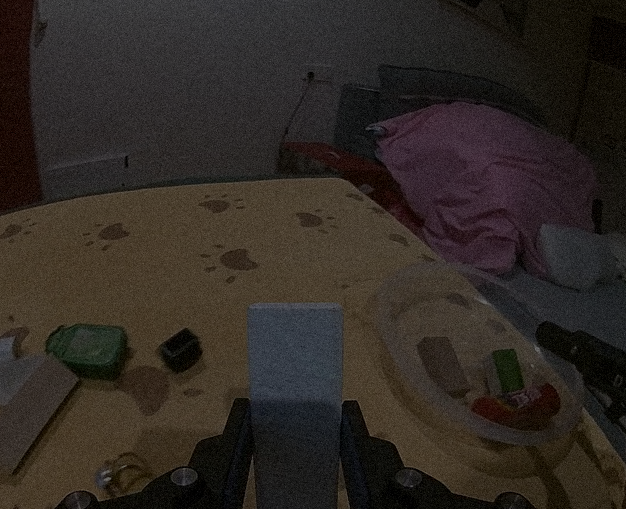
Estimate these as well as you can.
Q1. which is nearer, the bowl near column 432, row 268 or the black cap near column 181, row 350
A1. black cap

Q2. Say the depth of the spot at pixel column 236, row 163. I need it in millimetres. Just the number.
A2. 1770

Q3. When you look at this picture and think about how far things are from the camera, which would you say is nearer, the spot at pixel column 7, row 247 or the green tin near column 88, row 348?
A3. green tin near column 88, row 348

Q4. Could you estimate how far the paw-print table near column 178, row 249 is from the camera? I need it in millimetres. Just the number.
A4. 376

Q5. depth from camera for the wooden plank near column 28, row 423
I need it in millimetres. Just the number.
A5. 153

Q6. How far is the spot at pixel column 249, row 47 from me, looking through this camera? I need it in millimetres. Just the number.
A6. 1507

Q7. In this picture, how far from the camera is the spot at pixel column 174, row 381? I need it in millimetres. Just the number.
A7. 232

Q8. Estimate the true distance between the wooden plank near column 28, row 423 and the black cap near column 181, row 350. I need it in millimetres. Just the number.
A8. 123

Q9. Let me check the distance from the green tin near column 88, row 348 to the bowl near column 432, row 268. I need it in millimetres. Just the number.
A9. 334

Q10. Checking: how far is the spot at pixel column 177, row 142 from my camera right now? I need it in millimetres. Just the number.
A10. 1591

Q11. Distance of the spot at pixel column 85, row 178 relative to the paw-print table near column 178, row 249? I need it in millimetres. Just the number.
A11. 1462

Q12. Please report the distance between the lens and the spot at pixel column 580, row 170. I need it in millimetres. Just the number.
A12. 1733

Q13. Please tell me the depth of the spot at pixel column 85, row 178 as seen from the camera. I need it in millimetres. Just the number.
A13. 1436

